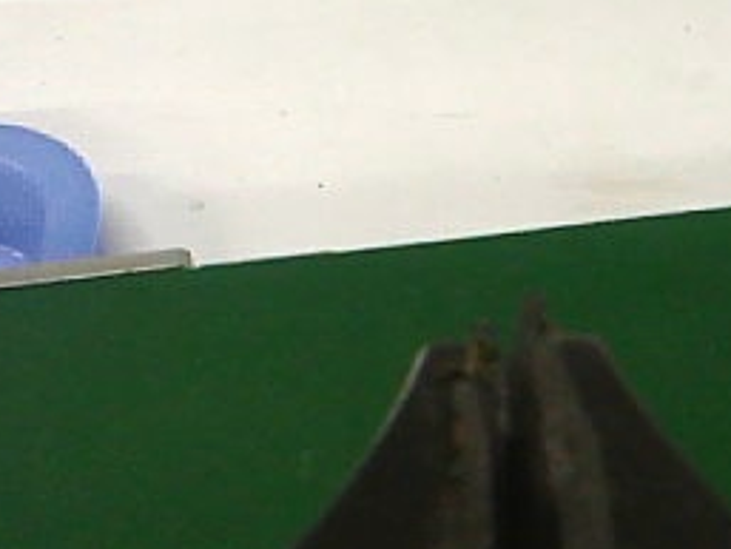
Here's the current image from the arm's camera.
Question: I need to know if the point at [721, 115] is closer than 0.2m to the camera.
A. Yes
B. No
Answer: B

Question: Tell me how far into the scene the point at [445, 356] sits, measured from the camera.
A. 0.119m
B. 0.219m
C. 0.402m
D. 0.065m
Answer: A

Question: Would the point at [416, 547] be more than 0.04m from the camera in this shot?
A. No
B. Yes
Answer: B

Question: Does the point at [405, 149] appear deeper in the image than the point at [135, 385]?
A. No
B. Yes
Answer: B

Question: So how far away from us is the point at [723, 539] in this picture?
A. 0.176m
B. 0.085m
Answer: B

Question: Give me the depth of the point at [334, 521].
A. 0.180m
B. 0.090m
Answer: B

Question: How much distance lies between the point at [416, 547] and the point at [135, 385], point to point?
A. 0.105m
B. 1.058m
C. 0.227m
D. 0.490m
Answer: C

